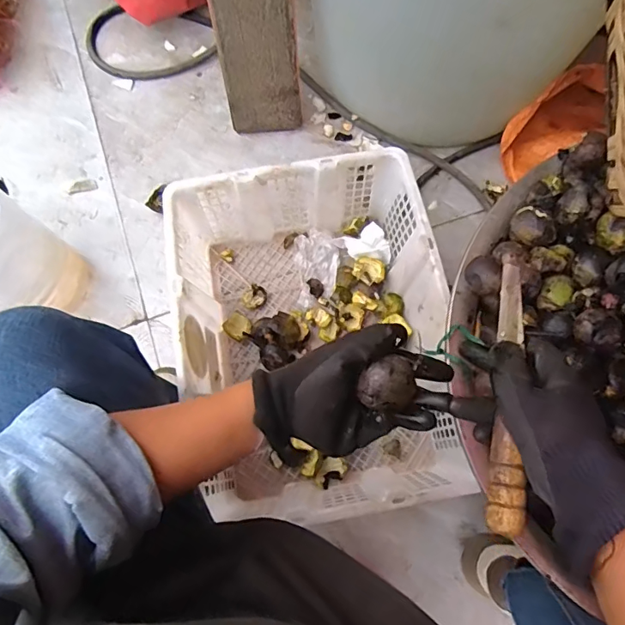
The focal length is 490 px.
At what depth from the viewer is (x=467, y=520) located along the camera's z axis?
2.383 feet

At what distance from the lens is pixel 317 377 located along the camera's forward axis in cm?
38.3

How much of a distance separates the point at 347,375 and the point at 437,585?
48.9 centimetres

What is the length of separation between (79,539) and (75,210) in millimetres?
694

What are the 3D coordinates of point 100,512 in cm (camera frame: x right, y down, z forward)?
(-12.8, 12.1, 29.7)

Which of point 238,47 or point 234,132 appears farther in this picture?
point 234,132

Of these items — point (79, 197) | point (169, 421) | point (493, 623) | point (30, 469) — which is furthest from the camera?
point (79, 197)

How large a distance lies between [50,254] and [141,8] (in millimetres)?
510

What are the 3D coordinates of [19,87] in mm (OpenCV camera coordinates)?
(-555, -427, 932)

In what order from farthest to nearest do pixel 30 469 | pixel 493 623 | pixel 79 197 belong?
pixel 79 197
pixel 493 623
pixel 30 469

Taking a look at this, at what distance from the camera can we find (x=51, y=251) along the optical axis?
74.5cm

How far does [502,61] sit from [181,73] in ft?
1.87

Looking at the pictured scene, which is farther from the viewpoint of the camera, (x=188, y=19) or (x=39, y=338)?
(x=188, y=19)

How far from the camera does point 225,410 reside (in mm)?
369

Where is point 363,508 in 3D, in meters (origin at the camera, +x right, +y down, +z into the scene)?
(0.059, 0.227, 0.570)

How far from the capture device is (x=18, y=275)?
734 millimetres

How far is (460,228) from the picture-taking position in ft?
2.80

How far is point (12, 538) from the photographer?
27.5cm

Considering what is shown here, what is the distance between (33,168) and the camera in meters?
0.89

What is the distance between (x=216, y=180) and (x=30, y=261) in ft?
1.00

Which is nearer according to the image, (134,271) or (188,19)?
(134,271)

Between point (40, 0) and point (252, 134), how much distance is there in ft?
1.77

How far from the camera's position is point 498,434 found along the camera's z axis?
1.195ft
